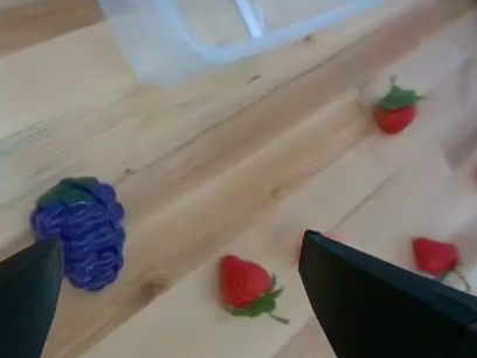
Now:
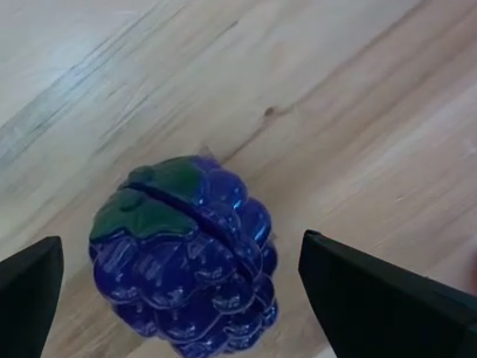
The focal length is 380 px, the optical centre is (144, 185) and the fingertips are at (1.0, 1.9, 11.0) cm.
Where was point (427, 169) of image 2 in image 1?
[202, 211]
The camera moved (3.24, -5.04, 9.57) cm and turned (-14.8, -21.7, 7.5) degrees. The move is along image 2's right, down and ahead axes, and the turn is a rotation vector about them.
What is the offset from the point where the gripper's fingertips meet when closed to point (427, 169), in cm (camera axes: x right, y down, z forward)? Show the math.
Same point in image 1: (202, 211)
Lens distortion: small
Corrected for the turn = (202, 211) rotated by (14.8, 21.7, -7.5) degrees = (367, 87)
Shift in y = 87 − 169 = -82 px
Pixels from centre = 87 − 185 = -98 px
Depth = (focal length × move down − pixels from centre × move ahead) ÷ shift = (380 × (-5.04) − (-98) × 9.57) ÷ (-82) = (-1915.2 − (-937.86)) ÷ (-82) = -977.34 ÷ (-82) = 11.9 cm
Right of the camera ≈ 9.0 cm
Down from the camera ≈ -0.5 cm
From the fingertips = (right, down, depth) − fingertips = (9.0, -0.5, 11.9) − (1.0, 1.9, 11.0) = (8.0, -2.4, 0.9) cm
Would closing now pinch that exact spot? no
